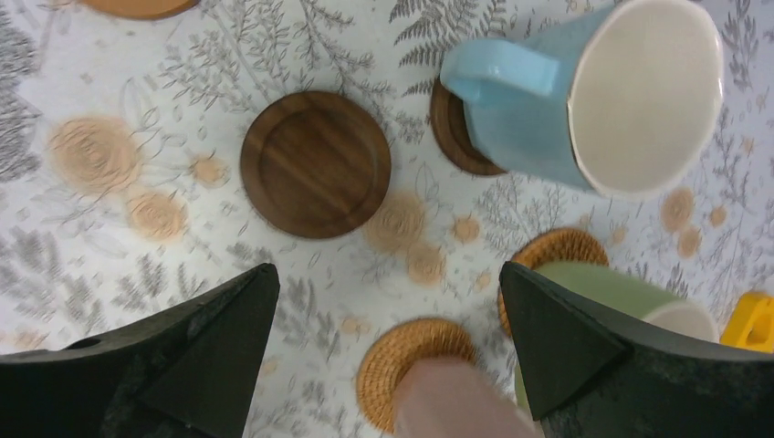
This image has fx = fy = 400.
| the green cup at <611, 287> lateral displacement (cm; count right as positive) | 13 |
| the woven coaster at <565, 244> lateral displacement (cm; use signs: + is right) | 14 |
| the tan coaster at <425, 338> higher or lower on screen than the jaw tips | lower |
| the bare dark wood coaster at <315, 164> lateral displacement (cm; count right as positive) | -4 |
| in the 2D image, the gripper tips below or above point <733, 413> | above |
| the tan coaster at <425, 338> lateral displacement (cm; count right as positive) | 3 |
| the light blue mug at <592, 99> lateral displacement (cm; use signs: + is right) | 11 |
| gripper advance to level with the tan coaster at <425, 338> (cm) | 4 |
